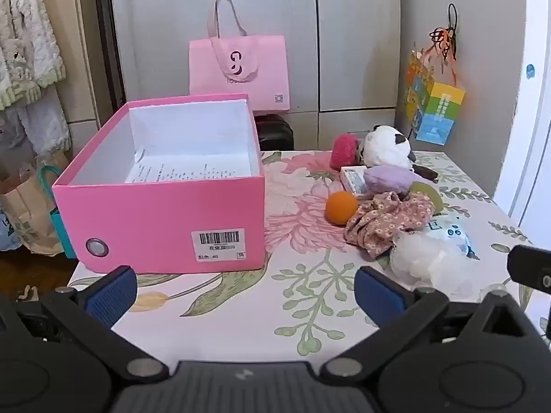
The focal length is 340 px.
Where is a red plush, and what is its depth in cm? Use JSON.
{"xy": [345, 148], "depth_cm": 49.8}
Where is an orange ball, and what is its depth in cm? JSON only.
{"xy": [342, 205], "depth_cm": 38.9}
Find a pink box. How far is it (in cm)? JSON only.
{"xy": [165, 191], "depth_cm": 29.0}
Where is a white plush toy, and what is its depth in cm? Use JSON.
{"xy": [386, 146], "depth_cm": 45.6}
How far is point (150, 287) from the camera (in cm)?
32.7
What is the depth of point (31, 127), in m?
1.124
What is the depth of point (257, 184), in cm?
29.0
